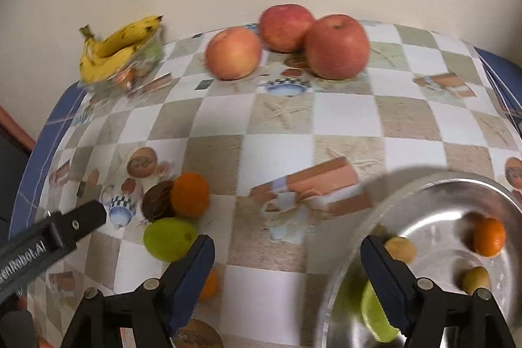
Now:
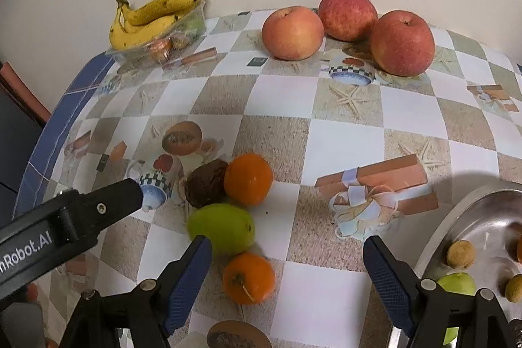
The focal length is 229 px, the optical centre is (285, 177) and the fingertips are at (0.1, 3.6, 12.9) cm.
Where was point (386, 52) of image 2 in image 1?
[317, 59]
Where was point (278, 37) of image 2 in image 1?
[217, 60]
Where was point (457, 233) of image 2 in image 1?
[392, 230]
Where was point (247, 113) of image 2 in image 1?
[192, 136]
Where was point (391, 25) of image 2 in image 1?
[319, 31]
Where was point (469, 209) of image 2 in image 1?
[402, 205]
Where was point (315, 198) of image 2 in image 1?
[249, 207]
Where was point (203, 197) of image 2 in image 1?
[154, 213]
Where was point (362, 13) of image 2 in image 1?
[298, 23]
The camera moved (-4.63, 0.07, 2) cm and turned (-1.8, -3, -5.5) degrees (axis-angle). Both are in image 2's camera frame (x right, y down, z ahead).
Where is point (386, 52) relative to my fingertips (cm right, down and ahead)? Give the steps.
Match in image 1: (317, 59)
Lens distortion: too large to triangulate
Depth by eye ≈ 19.4 cm
Right of the camera ≈ 10.4 cm
Down from the camera ≈ -13.0 cm
Offset = (right, down, depth) - fingertips = (10.4, -13.0, 19.4) - (0.1, 3.6, 12.9) = (10.3, -16.6, 6.5) cm
Would closing now pinch that exact spot? no
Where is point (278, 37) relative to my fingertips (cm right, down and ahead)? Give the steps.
Match in image 1: (217, 60)
Lens distortion: too large to triangulate
Depth by eye ≈ 21.1 cm
Right of the camera ≈ -0.8 cm
Down from the camera ≈ -15.0 cm
Offset = (right, down, depth) - fingertips = (-0.8, -15.0, 21.1) - (0.1, 3.6, 12.9) = (-0.9, -18.6, 8.2) cm
Would closing now pinch that exact spot? no
